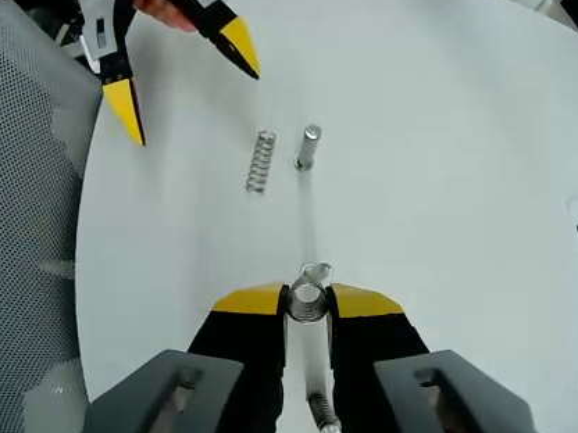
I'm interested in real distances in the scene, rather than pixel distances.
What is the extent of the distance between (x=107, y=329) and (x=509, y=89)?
0.571m

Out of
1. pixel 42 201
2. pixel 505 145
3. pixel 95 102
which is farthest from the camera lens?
pixel 505 145

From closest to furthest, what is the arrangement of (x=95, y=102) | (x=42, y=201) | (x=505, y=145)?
(x=42, y=201), (x=95, y=102), (x=505, y=145)

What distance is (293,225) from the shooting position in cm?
24.3

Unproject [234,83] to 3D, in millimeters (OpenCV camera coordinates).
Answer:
(-57, -134, 275)

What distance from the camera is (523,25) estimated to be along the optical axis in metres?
0.356

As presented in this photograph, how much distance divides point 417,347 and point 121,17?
0.250 meters

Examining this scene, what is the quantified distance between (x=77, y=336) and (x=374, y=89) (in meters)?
0.416

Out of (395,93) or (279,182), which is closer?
(279,182)

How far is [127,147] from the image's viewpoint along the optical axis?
24.7 cm

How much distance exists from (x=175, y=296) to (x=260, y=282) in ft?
0.228

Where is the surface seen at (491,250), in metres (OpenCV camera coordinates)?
(0.209, 0.044, 0.254)

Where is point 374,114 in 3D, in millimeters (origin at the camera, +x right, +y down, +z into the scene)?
(89, -104, 282)

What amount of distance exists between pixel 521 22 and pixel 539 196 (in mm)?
402

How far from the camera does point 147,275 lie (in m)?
0.220

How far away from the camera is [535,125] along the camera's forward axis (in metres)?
0.314

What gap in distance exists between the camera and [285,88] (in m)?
0.279

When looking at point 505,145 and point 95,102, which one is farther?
point 505,145

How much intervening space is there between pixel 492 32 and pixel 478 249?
15.27 inches

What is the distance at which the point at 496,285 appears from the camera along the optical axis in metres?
0.244

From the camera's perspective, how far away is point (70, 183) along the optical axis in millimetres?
242

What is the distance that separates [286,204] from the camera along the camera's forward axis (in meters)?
0.247

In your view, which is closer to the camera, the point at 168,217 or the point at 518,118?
the point at 168,217
